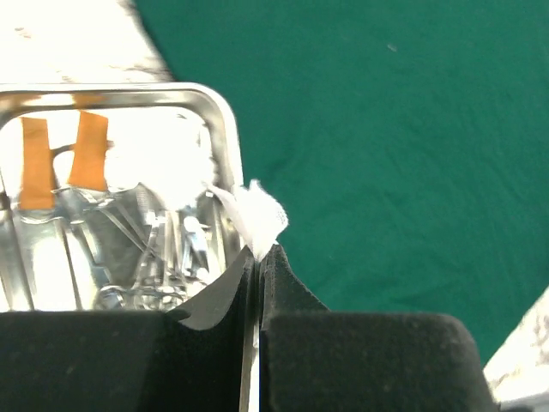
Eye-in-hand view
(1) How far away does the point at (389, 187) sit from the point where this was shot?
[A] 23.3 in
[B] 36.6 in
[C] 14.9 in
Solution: [C]
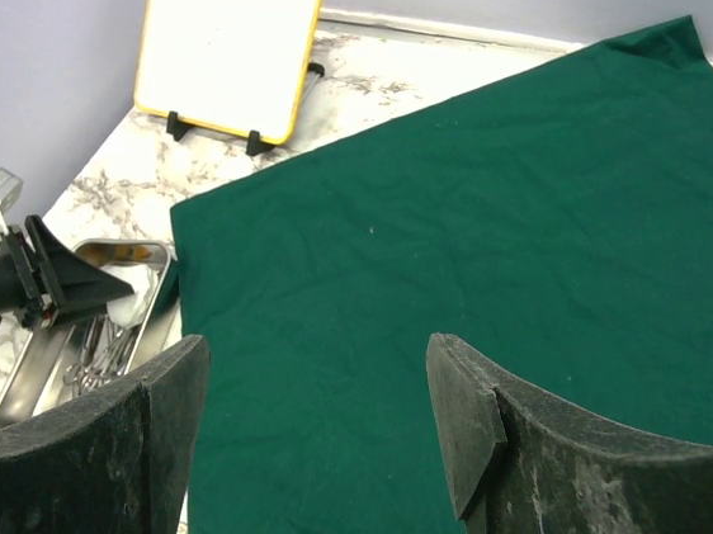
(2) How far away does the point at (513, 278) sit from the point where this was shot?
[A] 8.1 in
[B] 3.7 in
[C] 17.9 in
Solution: [C]
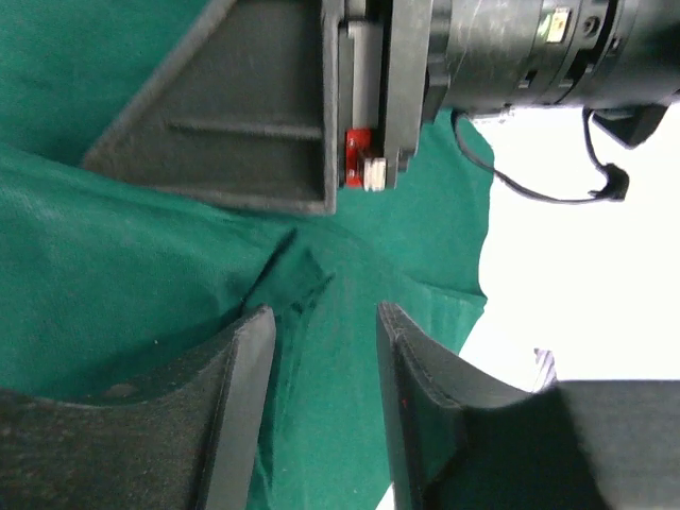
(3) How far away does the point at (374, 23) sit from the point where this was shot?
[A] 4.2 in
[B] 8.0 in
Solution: [A]
